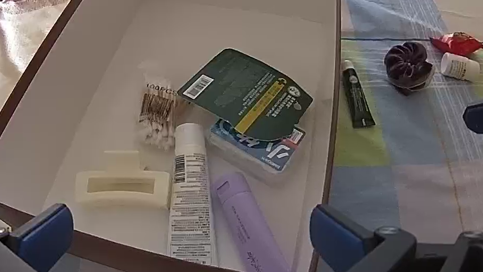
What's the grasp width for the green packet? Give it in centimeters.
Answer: 11.2 centimeters
